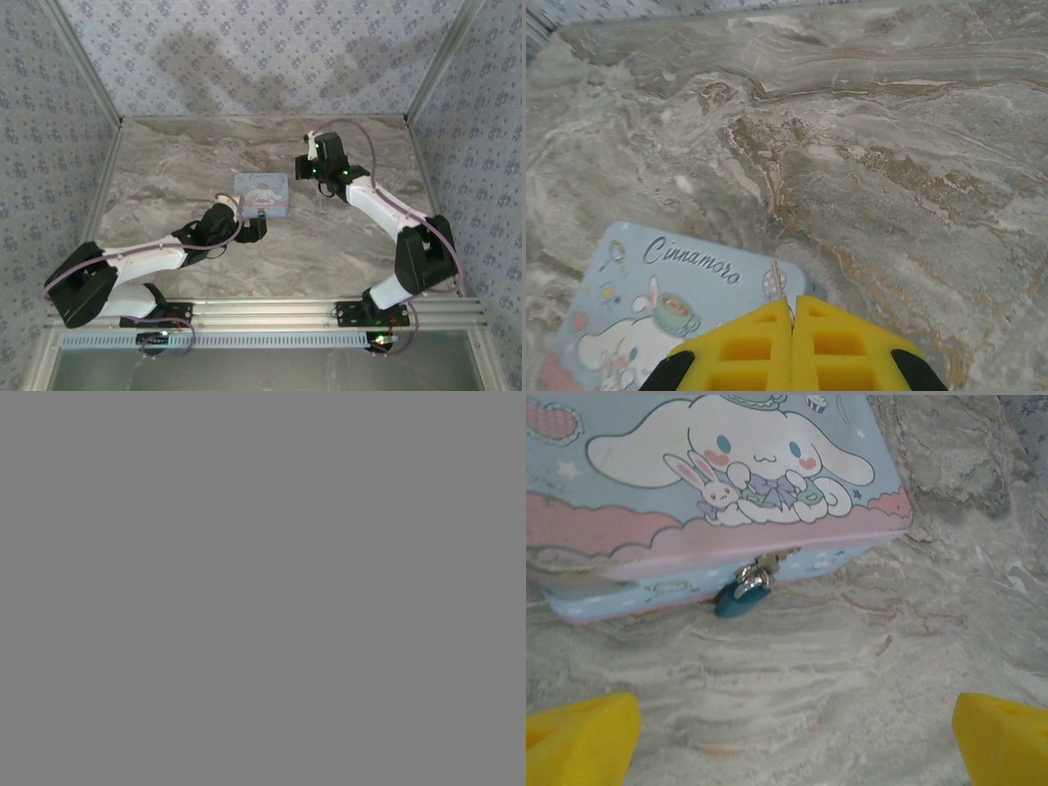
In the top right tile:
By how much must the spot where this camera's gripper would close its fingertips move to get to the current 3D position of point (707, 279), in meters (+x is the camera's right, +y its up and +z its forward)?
(-0.054, -0.020, 0.117)

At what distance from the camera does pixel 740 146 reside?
1.134ft

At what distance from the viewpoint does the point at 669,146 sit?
1.243ft

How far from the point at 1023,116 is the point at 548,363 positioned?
0.415 m

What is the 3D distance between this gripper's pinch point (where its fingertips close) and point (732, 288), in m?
0.117

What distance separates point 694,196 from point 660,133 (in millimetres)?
112

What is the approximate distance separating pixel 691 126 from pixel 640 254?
0.635 feet

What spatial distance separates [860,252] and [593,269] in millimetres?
212

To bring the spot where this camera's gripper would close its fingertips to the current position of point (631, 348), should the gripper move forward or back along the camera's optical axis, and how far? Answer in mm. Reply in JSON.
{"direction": "forward", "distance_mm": 115}

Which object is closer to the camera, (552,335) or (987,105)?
(987,105)

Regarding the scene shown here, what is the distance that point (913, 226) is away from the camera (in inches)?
10.17

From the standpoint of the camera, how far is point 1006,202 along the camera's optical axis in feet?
0.800

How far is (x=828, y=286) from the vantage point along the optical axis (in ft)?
0.853

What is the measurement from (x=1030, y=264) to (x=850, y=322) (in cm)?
21.7

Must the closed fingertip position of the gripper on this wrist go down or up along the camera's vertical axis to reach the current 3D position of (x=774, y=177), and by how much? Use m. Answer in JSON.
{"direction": "up", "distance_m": 0.054}

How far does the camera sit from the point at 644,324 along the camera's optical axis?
21.2 centimetres

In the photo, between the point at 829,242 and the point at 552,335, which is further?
the point at 552,335

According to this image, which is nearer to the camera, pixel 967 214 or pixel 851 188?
pixel 967 214

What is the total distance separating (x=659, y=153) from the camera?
1.245 feet

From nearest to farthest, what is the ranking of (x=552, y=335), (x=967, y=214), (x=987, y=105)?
(x=967, y=214)
(x=987, y=105)
(x=552, y=335)

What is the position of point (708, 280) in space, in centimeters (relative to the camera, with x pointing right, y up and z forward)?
(-5.2, -5.6, 20.9)

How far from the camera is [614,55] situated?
0.497 m

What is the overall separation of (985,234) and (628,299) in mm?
267

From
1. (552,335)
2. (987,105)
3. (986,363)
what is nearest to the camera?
(986,363)

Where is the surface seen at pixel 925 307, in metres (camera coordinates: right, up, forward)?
(0.101, -0.082, 0.232)

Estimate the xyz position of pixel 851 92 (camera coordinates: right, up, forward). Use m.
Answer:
(0.066, 0.107, 0.330)

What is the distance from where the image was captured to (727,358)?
0.231ft
